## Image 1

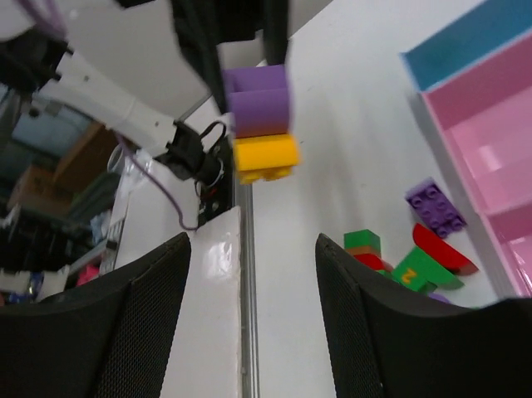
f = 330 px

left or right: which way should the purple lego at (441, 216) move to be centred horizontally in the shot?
left
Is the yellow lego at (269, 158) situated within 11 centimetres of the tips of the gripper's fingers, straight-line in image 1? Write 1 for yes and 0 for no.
1
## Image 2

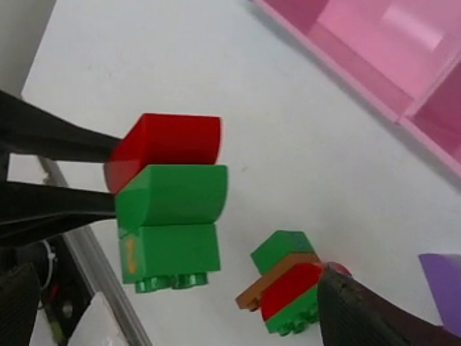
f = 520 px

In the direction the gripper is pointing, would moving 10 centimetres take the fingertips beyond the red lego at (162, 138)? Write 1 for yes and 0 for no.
1
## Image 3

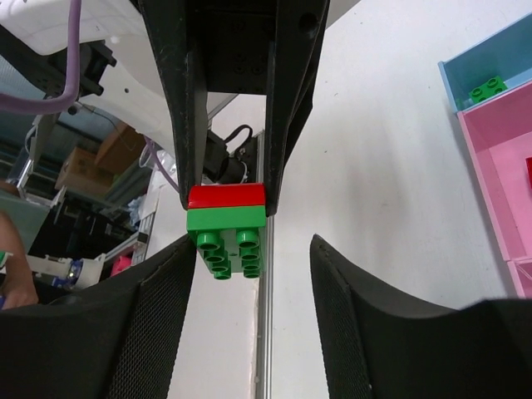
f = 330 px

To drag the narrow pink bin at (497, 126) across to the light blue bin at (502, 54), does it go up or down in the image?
up
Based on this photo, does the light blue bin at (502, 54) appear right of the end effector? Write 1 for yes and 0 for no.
1
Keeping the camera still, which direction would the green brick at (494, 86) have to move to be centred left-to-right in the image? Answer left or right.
left
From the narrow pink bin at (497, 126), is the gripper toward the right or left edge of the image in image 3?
left
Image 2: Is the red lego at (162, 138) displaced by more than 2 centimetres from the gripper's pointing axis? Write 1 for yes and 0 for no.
0
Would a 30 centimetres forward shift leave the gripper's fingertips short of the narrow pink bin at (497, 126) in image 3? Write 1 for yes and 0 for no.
0
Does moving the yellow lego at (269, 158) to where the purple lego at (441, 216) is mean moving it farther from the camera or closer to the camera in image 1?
farther
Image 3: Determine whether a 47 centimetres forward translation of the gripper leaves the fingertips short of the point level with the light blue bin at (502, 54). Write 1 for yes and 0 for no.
0
